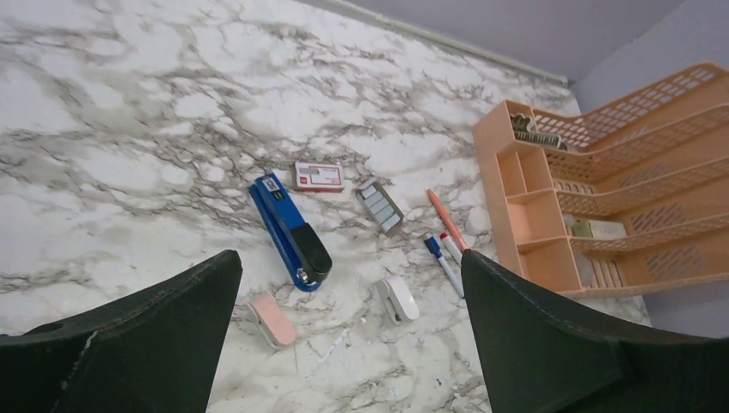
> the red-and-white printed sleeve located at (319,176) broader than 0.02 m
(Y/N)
Y
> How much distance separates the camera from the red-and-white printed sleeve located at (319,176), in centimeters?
Depth: 50.5 cm.
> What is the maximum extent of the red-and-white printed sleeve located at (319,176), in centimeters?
About 6.8 cm.
